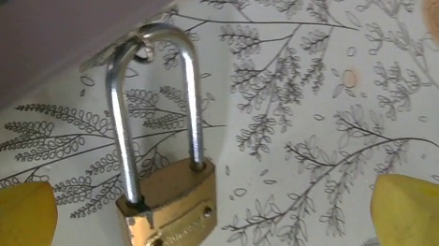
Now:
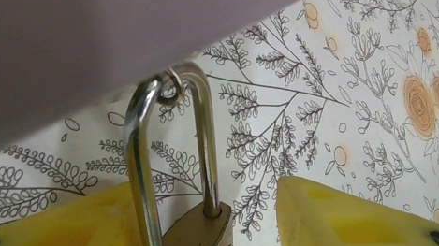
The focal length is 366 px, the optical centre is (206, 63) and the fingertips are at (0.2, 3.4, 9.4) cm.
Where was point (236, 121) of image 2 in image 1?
[238, 59]
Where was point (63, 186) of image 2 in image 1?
[88, 132]
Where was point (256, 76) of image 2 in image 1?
[256, 14]
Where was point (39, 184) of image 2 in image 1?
[68, 132]
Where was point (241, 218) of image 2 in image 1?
[249, 143]
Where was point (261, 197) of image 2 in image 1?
[268, 124]
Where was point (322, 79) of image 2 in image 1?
[327, 7]
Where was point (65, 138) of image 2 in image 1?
[83, 93]
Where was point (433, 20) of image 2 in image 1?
out of view
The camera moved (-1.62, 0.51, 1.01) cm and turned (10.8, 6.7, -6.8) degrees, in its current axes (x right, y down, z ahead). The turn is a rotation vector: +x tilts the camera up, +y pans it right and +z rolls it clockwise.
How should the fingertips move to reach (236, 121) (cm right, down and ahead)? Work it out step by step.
In image 1: (238, 59)
Lens distortion: small
Without the rotation = (238, 59) rotated by (-10.8, -6.7, 6.8) degrees = (191, 130)
Shift in x = 191 - 236 = -45 px
Pixels from centre = 191 - 206 = -15 px
Depth = (focal length × move right - pixels from centre × move ahead) / shift = (366 × (-1.62) - (-15) × 1.01) / (-45) = (-592.92 - (-15.15)) / (-45) = -577.77 / (-45) = 12.8 cm
Right of the camera = (x - centre x) × depth / focal length = (236 - 206) × 12.8 / 366 = 1.0 cm
Down from the camera = (y - centre y) × depth / focal length = (121 - 63) × 12.8 / 366 = 2.0 cm
From the fingertips = (right, down, depth) - fingertips = (1.0, 2.0, 12.8) - (0.2, 3.4, 9.4) = (0.8, -1.4, 3.4) cm
Between the fingers? no
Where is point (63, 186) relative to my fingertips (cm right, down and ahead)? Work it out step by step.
In image 1: (88, 132)
Lens distortion: small
Without the rotation = (88, 132) rotated by (-10.8, -6.7, 6.8) degrees = (18, 193)
Shift in x = 18 - 63 = -45 px
Pixels from centre = 18 - 206 = -188 px
Depth = (focal length × move right - pixels from centre × move ahead) / shift = (366 × (-1.62) - (-188) × 1.01) / (-45) = (-592.92 - (-189.88)) / (-45) = -403.04 / (-45) = 9.0 cm
Right of the camera = (x - centre x) × depth / focal length = (63 - 206) × 9.0 / 366 = -3.5 cm
Down from the camera = (y - centre y) × depth / focal length = (186 - 63) × 9.0 / 366 = 3.0 cm
From the fingertips = (right, down, depth) - fingertips = (-3.5, 3.0, 9.0) - (0.2, 3.4, 9.4) = (-3.7, -0.4, -0.4) cm
Between the fingers? maybe
